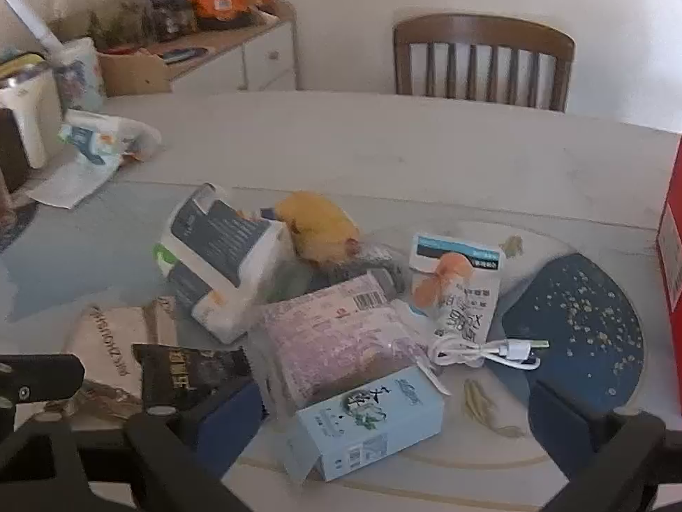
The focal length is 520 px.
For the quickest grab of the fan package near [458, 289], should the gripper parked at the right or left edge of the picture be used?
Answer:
right
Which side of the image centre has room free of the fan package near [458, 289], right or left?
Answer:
left
